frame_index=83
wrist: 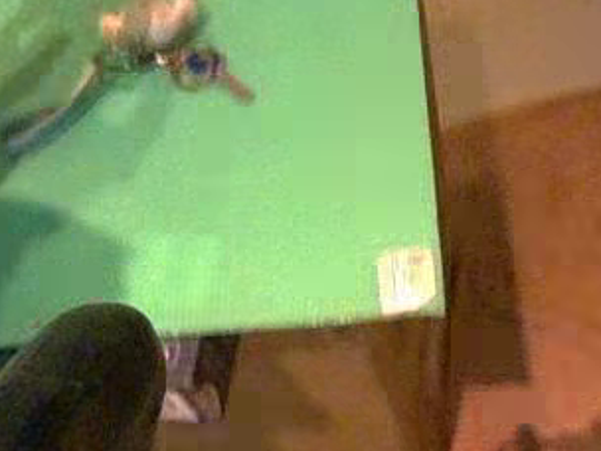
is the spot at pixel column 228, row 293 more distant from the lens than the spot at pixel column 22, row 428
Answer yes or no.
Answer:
Yes.
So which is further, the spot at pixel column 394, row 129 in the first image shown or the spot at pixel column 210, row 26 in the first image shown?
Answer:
The spot at pixel column 210, row 26 in the first image shown.
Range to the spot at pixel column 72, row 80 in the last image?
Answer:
43.7cm.
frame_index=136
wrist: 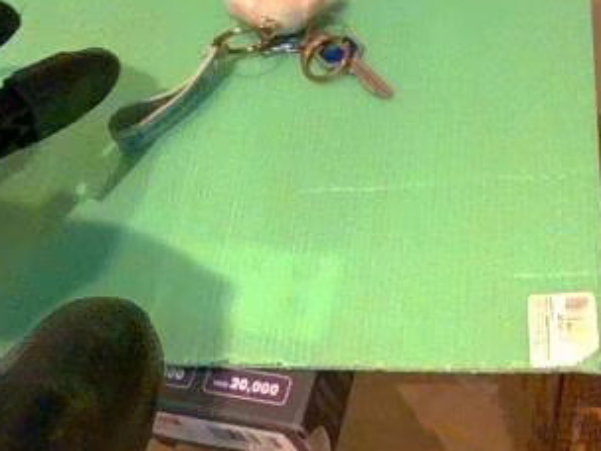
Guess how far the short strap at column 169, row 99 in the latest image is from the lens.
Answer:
37.5cm.
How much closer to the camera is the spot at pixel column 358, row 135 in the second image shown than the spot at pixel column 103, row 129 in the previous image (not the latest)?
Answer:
7.2cm.
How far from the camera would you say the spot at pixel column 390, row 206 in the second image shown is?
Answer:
31.6cm.
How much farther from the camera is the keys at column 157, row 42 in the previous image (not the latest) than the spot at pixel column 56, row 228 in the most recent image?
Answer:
6.7cm.
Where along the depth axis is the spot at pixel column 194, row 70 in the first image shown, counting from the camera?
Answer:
41.9cm.
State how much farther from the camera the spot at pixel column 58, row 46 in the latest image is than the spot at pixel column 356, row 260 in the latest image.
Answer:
11.5cm.
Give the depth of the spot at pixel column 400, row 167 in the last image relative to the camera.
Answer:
32.5cm.
